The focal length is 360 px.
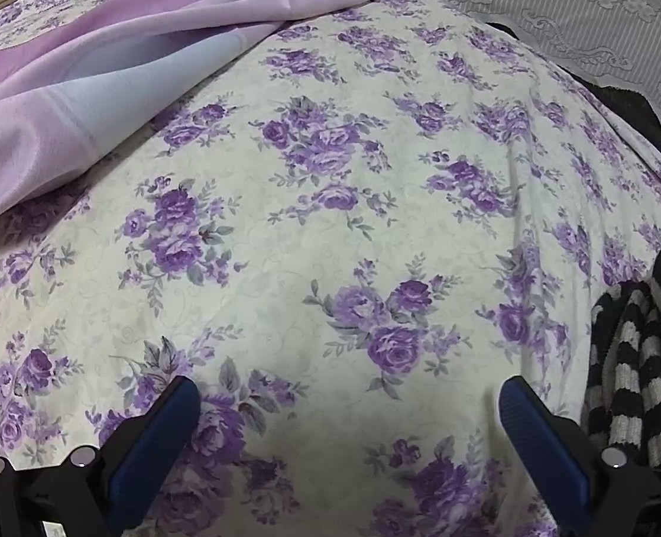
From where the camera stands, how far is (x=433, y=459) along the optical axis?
0.108 meters

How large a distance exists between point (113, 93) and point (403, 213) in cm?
16.4

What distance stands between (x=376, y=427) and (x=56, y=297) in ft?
0.443

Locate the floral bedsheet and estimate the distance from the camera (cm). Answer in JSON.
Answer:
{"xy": [328, 221], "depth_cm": 16.4}

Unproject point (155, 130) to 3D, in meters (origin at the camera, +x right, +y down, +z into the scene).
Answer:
(-0.100, -0.079, 0.180)

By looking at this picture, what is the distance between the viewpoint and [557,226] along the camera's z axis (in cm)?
19.1

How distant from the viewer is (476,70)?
28.6 centimetres

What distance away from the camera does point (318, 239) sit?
15.6 centimetres

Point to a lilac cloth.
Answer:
[27, 126]

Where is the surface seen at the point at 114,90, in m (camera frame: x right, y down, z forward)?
(-0.112, -0.092, 0.147)

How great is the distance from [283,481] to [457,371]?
7.5 cm

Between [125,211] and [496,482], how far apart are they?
191 millimetres

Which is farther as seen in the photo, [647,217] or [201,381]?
[647,217]

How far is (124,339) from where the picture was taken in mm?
115

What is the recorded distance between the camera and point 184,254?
0.142m

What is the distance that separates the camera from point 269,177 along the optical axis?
0.173 metres

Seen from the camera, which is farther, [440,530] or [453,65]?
[453,65]

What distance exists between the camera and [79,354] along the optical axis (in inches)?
4.25

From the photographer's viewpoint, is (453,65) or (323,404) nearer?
(323,404)
